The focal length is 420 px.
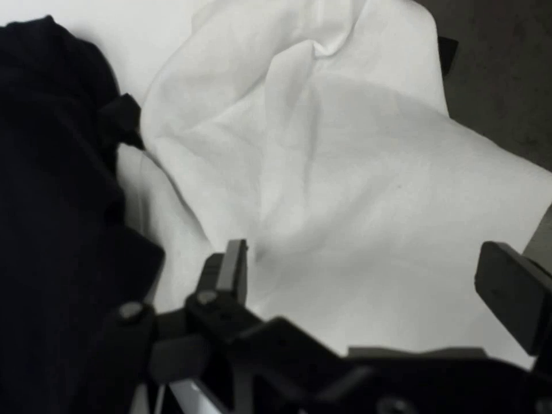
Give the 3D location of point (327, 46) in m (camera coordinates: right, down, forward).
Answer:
(0.028, -0.089, 0.232)

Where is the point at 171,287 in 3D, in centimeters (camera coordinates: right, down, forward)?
(-5.3, 4.1, 21.3)

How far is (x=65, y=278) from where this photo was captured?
202mm

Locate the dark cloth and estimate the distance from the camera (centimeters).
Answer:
(11, 202), 20.7 centimeters

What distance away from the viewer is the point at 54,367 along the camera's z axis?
20.8 centimetres

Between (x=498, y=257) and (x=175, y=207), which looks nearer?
(x=498, y=257)

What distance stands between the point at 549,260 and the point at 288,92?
1.021 m

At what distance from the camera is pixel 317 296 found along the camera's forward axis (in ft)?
0.680

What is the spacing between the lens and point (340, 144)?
0.213 m

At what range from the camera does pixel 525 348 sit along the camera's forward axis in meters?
0.133

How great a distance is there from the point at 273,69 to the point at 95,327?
0.159 meters

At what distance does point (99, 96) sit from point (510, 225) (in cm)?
24.2

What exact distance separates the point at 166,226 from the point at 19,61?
13.5 centimetres

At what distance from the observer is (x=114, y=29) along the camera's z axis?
0.939ft

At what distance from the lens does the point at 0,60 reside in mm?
246

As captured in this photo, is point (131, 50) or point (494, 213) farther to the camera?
point (131, 50)

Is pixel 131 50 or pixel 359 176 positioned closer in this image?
pixel 359 176

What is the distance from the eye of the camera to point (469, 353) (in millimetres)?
101
